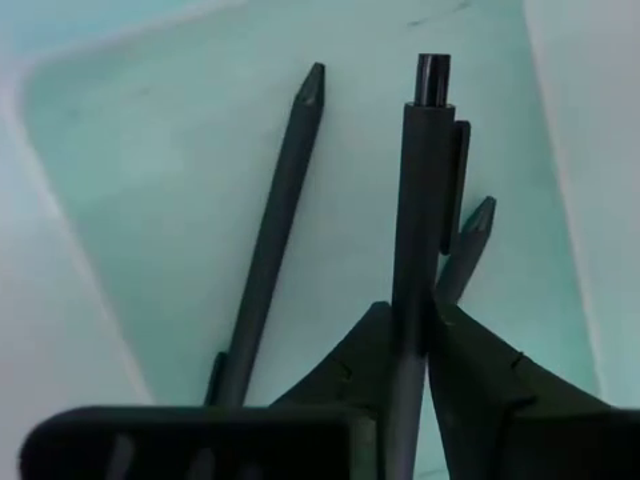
<question>For this image, determine the depth of point [355, 314].</question>
<answer>158 mm.</answer>
<question>Where along the depth axis is point [255, 36], counting from the camera?</question>
<answer>139 mm.</answer>
<question>What's the spatial distance between point [215, 52] and point [95, 400]?</question>
<answer>129 mm.</answer>
<question>From where the camera stands, is point [95, 400] or point [215, 52] closer?</question>
<answer>Point [215, 52].</answer>
<question>please estimate depth for point [474, 98]</question>
<answer>143 mm.</answer>
<question>depth from camera for point [180, 175]</question>
<answer>147 mm.</answer>
<question>How far is point [350, 80] from me, looking through this camera?</question>
<answer>142 mm.</answer>
